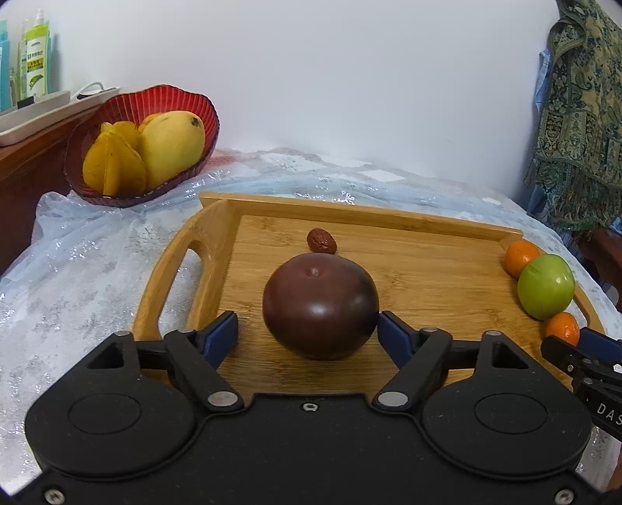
| est. distance the dark brown round fruit located at (320, 300) to the wooden tray located at (437, 270) | 6.0 inches |
| depth to the dark brown round fruit located at (320, 300) | 5.3 inches |
| the wooden tray located at (437, 270) distance from lens | 9.5 inches |
| grip width for the dark brown round fruit located at (320, 300) | 2.4 inches |
